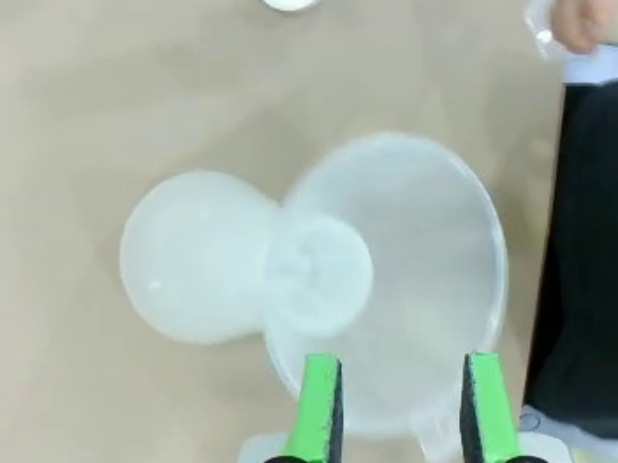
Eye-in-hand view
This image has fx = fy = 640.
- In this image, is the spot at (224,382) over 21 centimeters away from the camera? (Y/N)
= Y
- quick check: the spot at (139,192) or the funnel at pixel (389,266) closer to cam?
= funnel at pixel (389,266)
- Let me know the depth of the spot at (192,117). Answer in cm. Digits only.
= 39.3
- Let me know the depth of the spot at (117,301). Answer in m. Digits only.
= 0.373
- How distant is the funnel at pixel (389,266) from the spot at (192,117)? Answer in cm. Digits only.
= 19.8
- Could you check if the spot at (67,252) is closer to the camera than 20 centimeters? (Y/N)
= N
